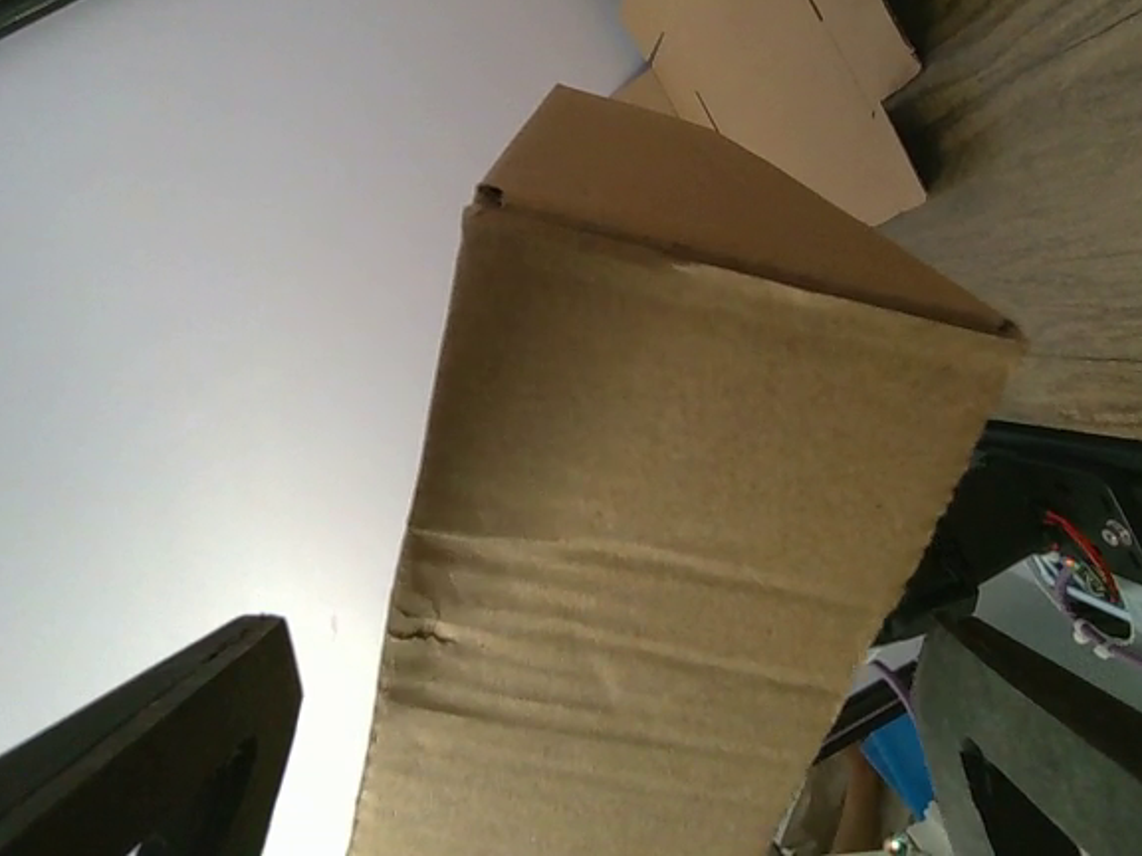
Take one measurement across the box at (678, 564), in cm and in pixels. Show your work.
Actual size: about 5.2 cm
Endpoints: (427, 441), (861, 654)
Size in pixels = sqrt((861 - 427)^2 + (654 - 441)^2) = 483 px
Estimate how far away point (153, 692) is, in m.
0.072
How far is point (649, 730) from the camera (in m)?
0.088
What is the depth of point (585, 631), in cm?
8.3
